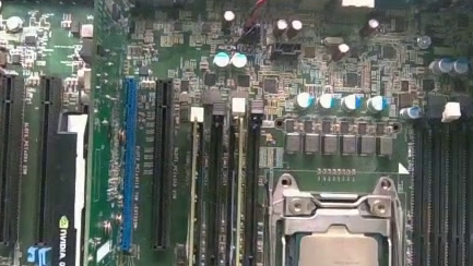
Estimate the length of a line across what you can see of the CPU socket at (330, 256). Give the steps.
Physical size ~ 7.3 cm
Edge pixels: (270, 258), (403, 254)
Size in pixels = sqrt((403 - 270)**2 + (258 - 254)**2) = 133 px
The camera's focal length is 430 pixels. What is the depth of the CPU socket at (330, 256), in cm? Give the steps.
Distance from the camera = focal length * physical size / size in pixels = 430 * 7.3 / 133 = 23.6 cm
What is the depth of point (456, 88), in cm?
24.7
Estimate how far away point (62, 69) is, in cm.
23.7
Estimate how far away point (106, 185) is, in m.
0.19
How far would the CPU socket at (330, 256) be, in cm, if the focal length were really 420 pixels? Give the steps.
Distance from the camera = focal length * physical size / size in pixels = 420 * 7.3 / 133 = 23.1 cm
